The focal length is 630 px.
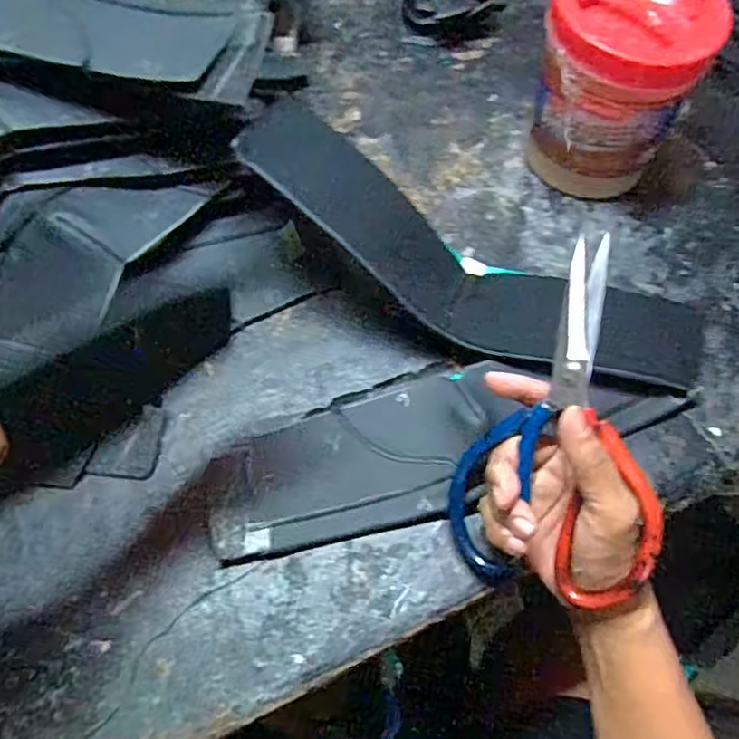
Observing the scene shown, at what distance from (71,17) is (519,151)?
0.340 metres

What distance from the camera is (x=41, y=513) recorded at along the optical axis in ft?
1.252

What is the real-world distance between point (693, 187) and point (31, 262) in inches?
20.03

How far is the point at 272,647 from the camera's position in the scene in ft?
1.136

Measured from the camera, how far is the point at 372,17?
2.094ft

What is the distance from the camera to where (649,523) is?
0.989 ft

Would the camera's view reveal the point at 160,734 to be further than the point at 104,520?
No

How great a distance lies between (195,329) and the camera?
1.435 ft

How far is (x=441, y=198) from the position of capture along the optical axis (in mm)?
520

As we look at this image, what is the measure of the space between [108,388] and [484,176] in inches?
13.29

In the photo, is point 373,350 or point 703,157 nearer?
point 373,350

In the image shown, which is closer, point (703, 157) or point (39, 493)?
point (39, 493)

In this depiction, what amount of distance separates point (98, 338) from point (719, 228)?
0.481m

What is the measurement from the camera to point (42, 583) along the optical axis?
1.208 ft

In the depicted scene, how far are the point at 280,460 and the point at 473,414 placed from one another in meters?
0.123

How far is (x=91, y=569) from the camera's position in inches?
14.65

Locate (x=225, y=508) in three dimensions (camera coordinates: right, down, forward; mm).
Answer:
(-84, 82, 374)

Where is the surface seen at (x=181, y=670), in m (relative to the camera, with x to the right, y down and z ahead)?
(-0.100, 0.162, 0.340)

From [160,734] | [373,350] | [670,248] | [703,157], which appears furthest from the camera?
[703,157]

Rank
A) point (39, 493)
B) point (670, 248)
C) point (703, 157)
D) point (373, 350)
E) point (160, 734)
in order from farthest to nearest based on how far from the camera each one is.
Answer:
point (703, 157)
point (670, 248)
point (373, 350)
point (39, 493)
point (160, 734)

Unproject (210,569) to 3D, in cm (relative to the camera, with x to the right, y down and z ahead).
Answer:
(-9.0, 11.5, 36.6)

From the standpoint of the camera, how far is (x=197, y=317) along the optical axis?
0.439 metres

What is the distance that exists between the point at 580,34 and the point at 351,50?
26.1 cm
